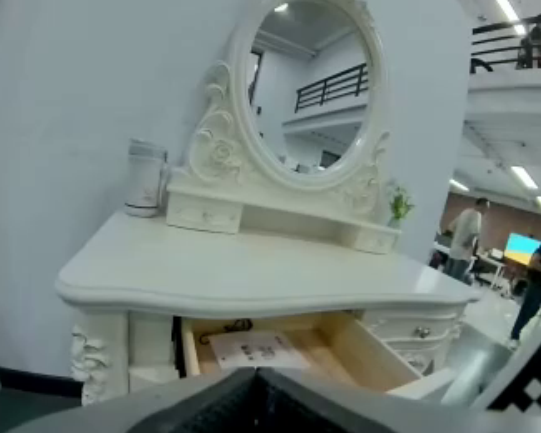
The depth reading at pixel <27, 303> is 55 cm.
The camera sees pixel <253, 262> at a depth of 44 cm.
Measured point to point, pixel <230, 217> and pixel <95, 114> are 46 cm apart.
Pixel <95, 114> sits 56 cm from the camera.
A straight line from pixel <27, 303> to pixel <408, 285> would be 107 cm long.
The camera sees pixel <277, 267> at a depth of 44 cm.
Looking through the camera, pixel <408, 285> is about 52 cm away.
